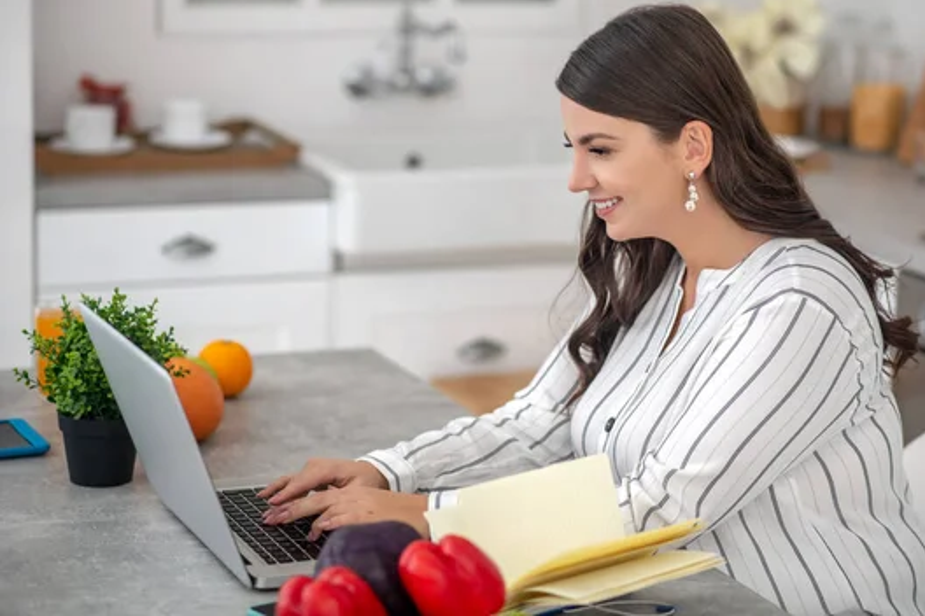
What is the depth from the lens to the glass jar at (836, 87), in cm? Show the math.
Edge pixels: (847, 12), (828, 143)
True size across the view ≈ 37.8 cm
Size in the image = √((847 - 828)² + (143 - 12)²) = 132 px
Focal length ≈ 1620 px
Depth = focal length × true size / size in the image = 1620 × 37.8 / 132 = 463.9 cm
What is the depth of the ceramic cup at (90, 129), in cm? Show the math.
Edge pixels: (64, 126), (115, 126)
True size across the view ≈ 12.5 cm
Size in the image = 115 - 64 = 51 px
Depth = focal length × true size / size in the image = 1620 × 12.5 / 51 = 397.1 cm
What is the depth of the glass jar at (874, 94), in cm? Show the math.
Edge pixels: (884, 19), (876, 152)
True size across the view ≈ 36.7 cm
Size in the image = √((884 - 876)² + (152 - 19)²) = 133 px
Depth = focal length × true size / size in the image = 1620 × 36.7 / 133 = 447.0 cm
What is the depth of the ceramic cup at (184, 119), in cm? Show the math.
Edge pixels: (162, 119), (207, 119)
True size across the view ≈ 11.2 cm
Size in the image = 207 - 162 = 45 px
Depth = focal length × true size / size in the image = 1620 × 11.2 / 45 = 403.2 cm
